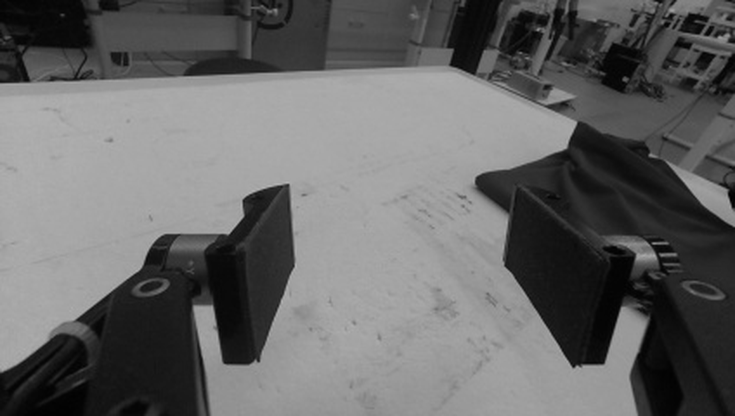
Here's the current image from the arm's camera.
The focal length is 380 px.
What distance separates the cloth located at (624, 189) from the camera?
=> 13.6 in
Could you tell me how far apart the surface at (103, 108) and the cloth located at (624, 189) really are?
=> 18.2 in
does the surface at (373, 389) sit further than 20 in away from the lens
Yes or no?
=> no
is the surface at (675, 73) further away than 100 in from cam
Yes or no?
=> yes
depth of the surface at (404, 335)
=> 7.3 in
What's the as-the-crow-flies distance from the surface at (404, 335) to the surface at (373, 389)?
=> 1.3 in
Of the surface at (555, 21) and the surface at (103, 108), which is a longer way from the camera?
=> the surface at (555, 21)
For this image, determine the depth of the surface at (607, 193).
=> 12.9 in
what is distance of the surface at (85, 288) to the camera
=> 6.8 in
